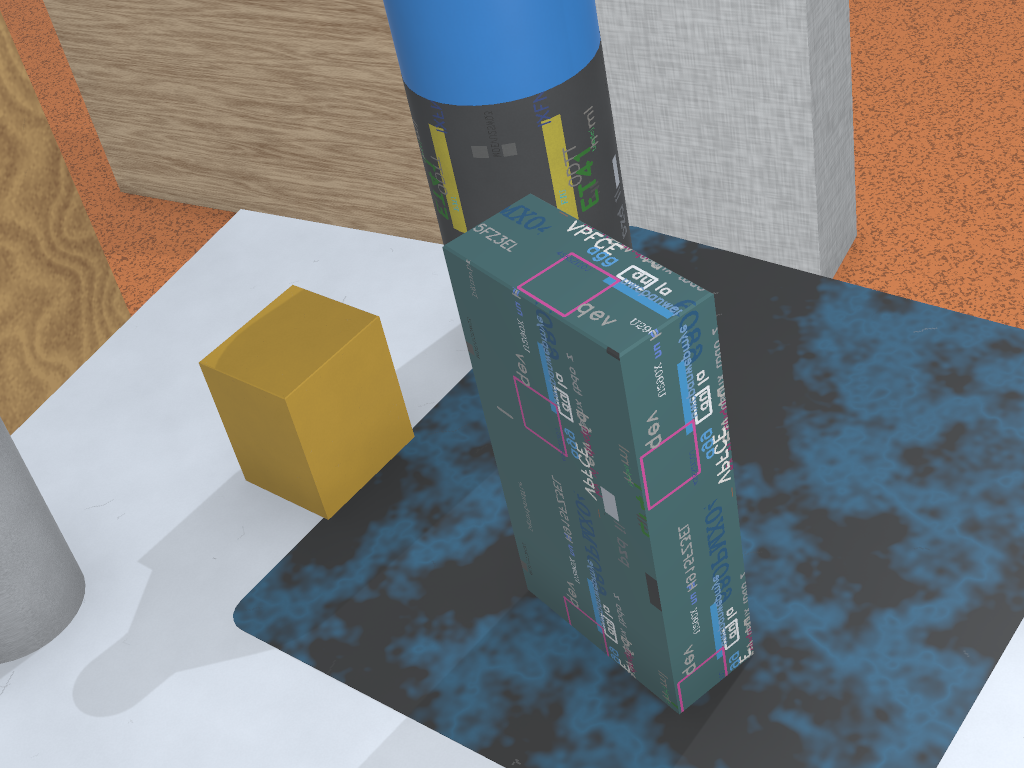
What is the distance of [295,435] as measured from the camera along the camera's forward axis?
25.71 inches

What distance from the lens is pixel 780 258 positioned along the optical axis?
2135 millimetres

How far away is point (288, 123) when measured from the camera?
7.805 ft

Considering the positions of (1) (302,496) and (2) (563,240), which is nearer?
(2) (563,240)

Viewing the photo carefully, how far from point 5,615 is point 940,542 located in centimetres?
38.7

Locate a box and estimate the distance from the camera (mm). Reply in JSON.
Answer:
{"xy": [609, 441], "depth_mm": 496}

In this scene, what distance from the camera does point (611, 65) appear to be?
2055 mm

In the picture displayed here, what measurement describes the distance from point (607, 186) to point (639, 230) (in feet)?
0.438

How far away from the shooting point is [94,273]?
101.5cm

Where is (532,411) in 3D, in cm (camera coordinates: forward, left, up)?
(53.2, -0.7, -1.0)

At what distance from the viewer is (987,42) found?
258.7cm

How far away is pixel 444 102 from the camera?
637 mm

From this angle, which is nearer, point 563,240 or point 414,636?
point 563,240

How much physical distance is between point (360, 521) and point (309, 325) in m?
0.090

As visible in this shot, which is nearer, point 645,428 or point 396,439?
point 645,428

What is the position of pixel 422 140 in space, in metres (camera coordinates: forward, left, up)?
(0.668, 0.039, 0.107)

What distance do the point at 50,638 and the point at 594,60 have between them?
0.340 m

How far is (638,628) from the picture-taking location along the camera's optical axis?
0.560 meters
